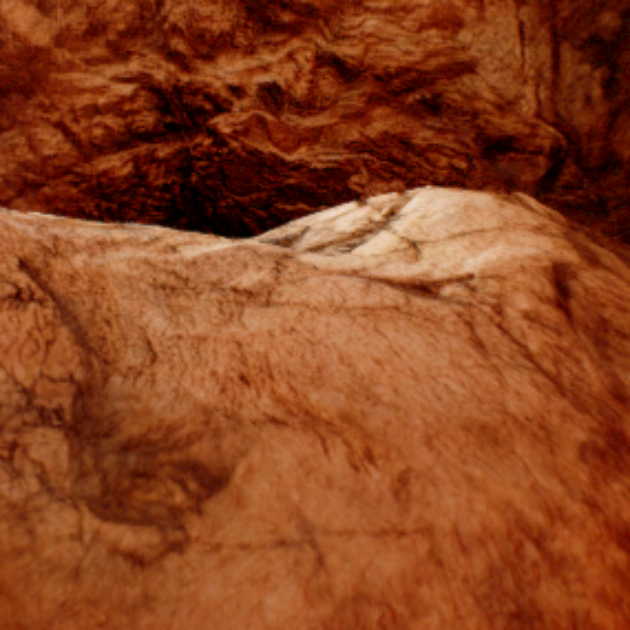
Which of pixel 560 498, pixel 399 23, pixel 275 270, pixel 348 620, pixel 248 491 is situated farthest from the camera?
pixel 399 23

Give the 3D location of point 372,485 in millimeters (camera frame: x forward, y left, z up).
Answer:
(4688, -326, -1025)

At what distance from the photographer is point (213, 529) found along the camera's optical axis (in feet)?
14.4

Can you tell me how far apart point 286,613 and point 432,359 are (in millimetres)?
2245

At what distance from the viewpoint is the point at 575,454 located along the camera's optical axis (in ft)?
16.7

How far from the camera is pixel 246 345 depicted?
5432 mm

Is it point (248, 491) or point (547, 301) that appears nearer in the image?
point (248, 491)

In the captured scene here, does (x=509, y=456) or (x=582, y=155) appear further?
(x=582, y=155)

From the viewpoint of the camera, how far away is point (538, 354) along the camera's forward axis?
19.7 ft

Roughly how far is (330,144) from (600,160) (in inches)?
248

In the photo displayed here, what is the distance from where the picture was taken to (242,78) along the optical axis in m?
16.9

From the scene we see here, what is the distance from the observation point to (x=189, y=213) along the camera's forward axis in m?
21.4

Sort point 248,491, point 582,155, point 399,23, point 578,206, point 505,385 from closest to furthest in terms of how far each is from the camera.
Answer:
point 248,491 < point 505,385 < point 399,23 < point 582,155 < point 578,206

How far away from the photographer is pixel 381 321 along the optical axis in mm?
5831

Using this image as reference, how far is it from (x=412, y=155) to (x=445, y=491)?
560 inches

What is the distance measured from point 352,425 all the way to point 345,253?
308 cm

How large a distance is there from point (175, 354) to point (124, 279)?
3.51 feet

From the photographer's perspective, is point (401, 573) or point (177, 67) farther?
point (177, 67)

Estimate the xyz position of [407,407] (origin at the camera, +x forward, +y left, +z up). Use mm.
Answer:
(5115, -605, -598)

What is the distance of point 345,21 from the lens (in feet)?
51.3

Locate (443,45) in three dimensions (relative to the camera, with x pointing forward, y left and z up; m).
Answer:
(15.95, -2.88, 6.24)

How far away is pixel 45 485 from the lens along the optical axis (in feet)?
14.9

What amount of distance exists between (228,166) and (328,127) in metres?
3.32
